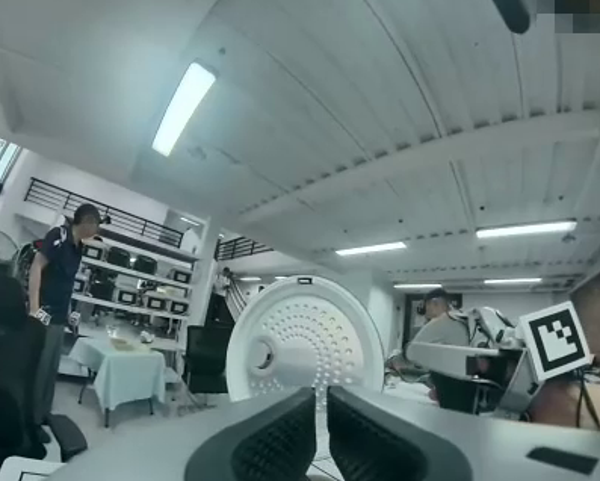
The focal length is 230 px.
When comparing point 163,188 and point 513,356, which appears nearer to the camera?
point 513,356

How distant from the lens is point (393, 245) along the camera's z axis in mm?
3124

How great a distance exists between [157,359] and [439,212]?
375.0cm

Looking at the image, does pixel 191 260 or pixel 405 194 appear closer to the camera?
pixel 405 194

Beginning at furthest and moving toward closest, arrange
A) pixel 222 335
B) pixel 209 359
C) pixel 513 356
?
pixel 222 335, pixel 209 359, pixel 513 356

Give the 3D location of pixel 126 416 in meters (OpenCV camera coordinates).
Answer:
(-1.670, 1.535, 1.458)

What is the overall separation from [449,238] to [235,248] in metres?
5.194

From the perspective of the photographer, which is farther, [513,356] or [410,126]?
[410,126]

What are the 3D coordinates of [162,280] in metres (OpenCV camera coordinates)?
(-1.776, 0.466, 2.700)

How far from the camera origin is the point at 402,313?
210.80 inches

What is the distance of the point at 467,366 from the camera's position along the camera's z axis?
6.15 inches

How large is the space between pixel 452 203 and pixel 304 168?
6.240ft

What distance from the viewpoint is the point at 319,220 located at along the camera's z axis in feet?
12.094

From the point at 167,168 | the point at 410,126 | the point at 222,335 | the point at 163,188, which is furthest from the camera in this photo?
the point at 163,188

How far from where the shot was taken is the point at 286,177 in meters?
2.842

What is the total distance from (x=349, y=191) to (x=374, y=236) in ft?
4.620

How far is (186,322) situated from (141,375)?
4.332 ft

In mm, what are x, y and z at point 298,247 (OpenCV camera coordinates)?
(-34, 137, 4768)

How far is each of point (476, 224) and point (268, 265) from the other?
4370 millimetres

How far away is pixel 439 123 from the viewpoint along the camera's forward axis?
1644 millimetres

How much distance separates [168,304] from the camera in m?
2.694

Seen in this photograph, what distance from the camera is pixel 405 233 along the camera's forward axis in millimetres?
3582

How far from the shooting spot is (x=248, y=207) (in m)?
3.742
